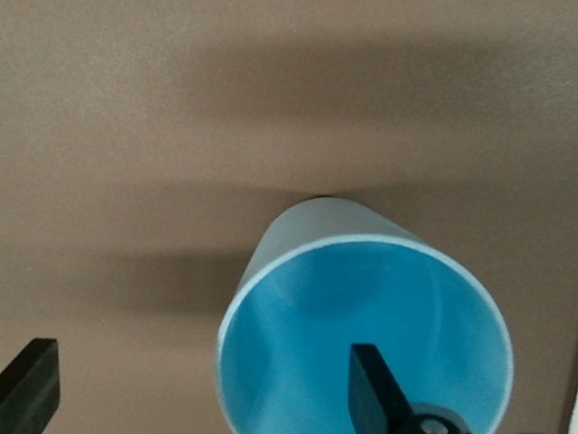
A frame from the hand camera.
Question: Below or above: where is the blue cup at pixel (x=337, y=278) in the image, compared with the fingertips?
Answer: Above.

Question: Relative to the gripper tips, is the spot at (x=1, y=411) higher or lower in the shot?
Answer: Lower.

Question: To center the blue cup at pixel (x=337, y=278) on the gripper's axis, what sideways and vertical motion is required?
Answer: 5.3 cm to the right; 1.6 cm up.

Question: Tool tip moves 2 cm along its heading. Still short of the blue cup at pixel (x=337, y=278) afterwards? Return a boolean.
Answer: True

